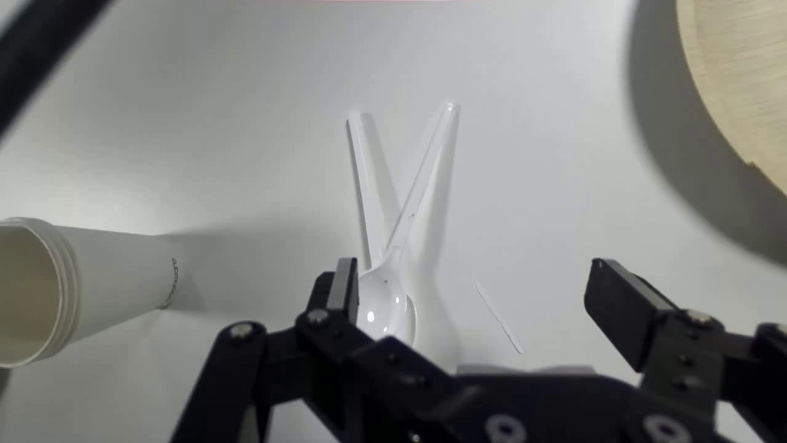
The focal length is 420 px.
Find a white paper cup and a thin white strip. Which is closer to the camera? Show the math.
White paper cup: at (86, 277), depth ≈ 22.7 cm
Thin white strip: at (482, 293), depth ≈ 25.7 cm
Compare the depths: 22.7 < 25.7
Answer: white paper cup
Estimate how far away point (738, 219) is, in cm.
22.4
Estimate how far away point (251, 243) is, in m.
0.30
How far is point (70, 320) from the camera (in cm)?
21.9
